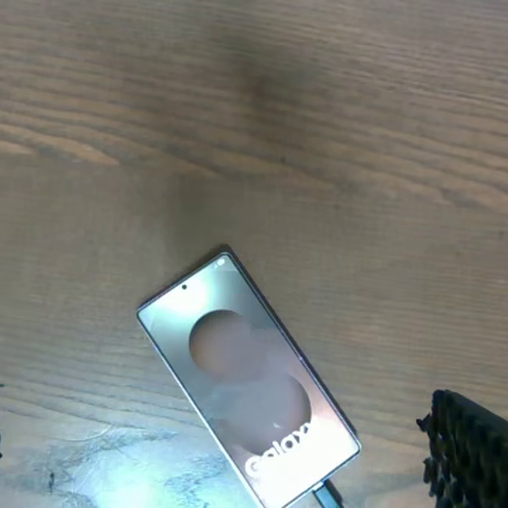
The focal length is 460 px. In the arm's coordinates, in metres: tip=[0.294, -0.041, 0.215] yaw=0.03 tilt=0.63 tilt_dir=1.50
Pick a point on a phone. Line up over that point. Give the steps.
Phone: pixel (246, 381)
Going straight down, the gripper lands at: (197, 360)
Gap right in the picture ≈ 0.033 m
Gap up in the picture ≈ -0.014 m
Picture right, in the arm's axes = (cos(yaw), sin(yaw)) = (cos(0.03), sin(0.03)) = (1.000, 0.030)
Picture up, in the arm's axes = (-sin(yaw), cos(yaw)) = (-0.030, 1.000)
Move = gap right · picture right + gap up · picture up = 0.033 · (1.000, 0.030) + (-0.014) · (-0.030, 1.000) = (0.033, -0.013) m
Target = tip + move = (0.294, -0.041) + (0.033, -0.013) = (0.327, -0.054) m
Distance to move = √(0.033² + (-0.013)²) = 0.035 m
Lined up before moving (within 0.02 m)? 0.035 ≥ 0.02, so no
